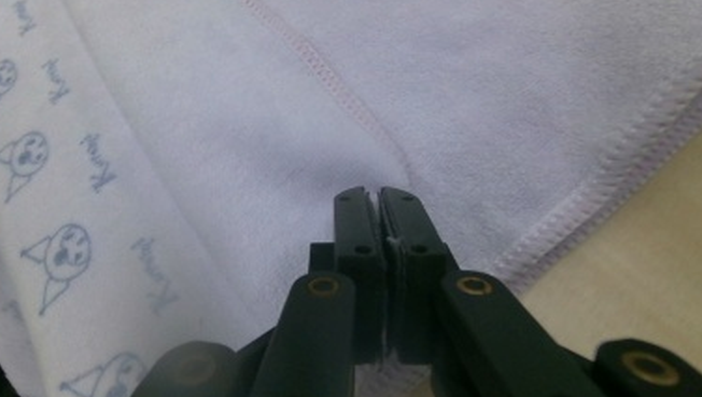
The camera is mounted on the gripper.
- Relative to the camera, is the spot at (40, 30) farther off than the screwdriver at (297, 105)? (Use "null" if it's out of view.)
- null
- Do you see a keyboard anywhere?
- No.
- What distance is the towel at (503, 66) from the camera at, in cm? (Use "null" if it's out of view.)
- Approximately 12.8 centimetres.
